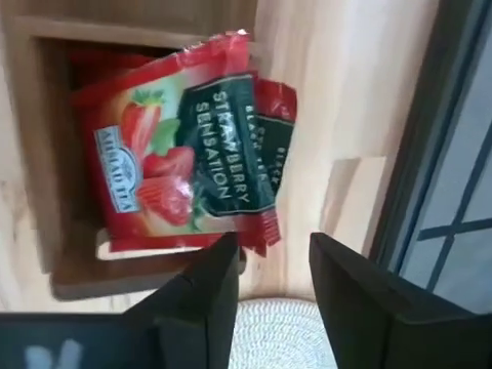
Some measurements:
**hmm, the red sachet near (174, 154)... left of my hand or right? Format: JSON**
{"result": "left"}

